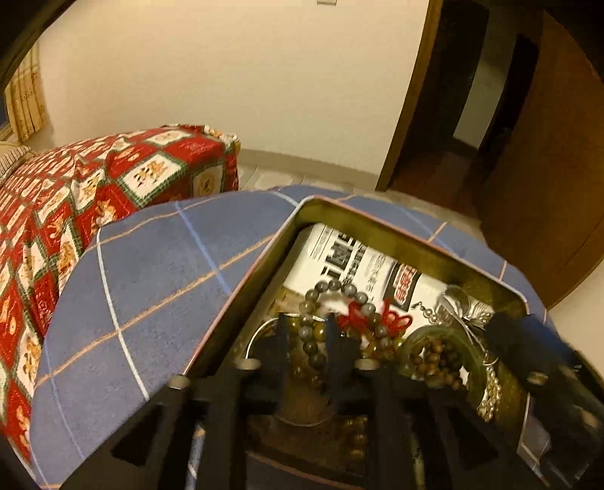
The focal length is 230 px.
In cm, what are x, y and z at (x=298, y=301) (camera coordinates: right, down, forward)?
(-0.4, 2.8, 15.5)

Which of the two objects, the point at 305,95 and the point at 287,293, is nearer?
the point at 287,293

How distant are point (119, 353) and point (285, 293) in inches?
5.20

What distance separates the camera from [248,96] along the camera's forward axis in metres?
0.973

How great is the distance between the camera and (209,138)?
1.157 feet

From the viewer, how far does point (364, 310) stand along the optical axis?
13.2cm

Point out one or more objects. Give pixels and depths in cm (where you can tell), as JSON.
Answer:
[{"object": "blue checked cloth", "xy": [151, 287], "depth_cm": 14.7}, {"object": "red knot tassel", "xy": [393, 320], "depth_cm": 13.5}, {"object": "gold-lined metal tin", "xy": [261, 264], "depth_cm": 12.4}, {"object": "grey-brown bead bracelet", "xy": [313, 339]}, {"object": "red patterned bedspread", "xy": [76, 204]}]

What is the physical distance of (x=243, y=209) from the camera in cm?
20.6

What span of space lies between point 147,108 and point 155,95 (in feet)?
0.439

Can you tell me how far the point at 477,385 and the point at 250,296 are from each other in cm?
15.0

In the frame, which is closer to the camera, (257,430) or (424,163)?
(257,430)

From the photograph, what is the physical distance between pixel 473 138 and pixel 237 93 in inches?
109.76

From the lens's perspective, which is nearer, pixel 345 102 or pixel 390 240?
pixel 390 240

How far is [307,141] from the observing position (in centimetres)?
115.3

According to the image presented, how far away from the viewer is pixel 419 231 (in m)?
0.207

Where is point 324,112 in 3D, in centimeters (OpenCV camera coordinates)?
(9.9, -74.3, 99.6)

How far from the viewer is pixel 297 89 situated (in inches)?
36.10

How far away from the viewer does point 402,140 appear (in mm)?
1023
